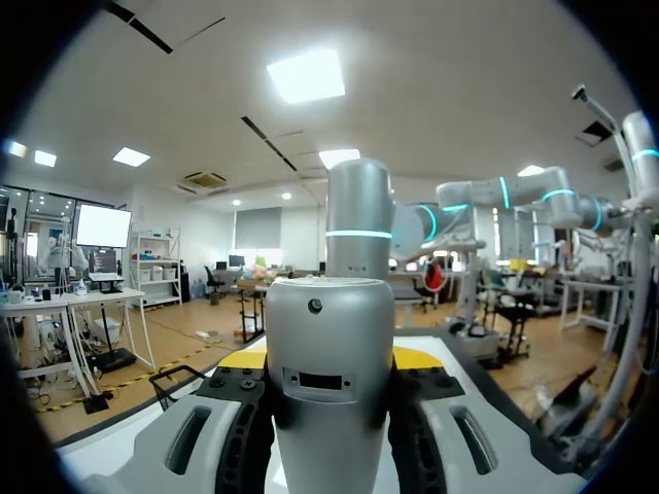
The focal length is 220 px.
Work out how far the surface at column 394, row 220 is from the camera's viewpoint.
1) 0.16 meters 2) 0.35 meters 3) 0.76 meters
2
Order the surface at column 332, row 153 and the surface at column 249, row 187 by distance to the camera: which is closest?
1) the surface at column 332, row 153 2) the surface at column 249, row 187
1
What's the depth of the surface at column 170, row 265 in this frame?
1) 6.45 meters 2) 3.97 meters
2
How far is the surface at column 287, row 210 from me, looking through this camera?
1) 11.15 meters 2) 47.95 meters 3) 23.13 meters 4) 5.38 meters
4
At what distance from the camera does the surface at column 400, row 318 appear?
1) 3.08 meters 2) 1.80 meters
1
